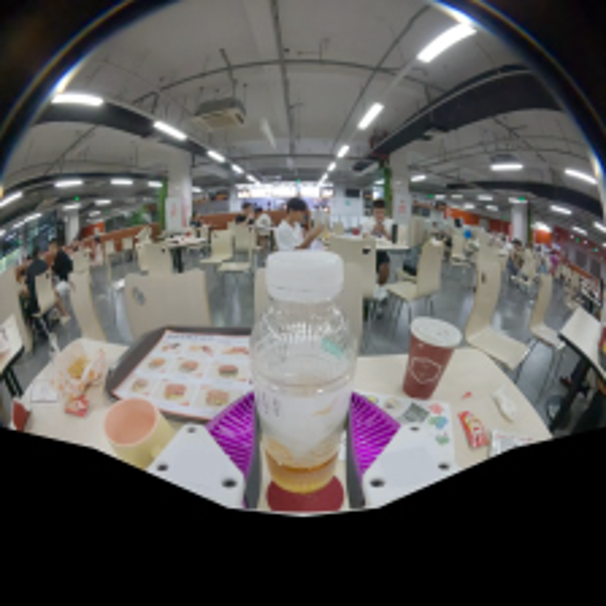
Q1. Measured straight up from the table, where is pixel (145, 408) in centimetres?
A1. 7.6 cm

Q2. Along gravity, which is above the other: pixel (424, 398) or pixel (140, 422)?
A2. pixel (140, 422)

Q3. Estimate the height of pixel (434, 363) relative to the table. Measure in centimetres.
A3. 8.1 cm

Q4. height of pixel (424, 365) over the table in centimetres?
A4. 7.3 cm

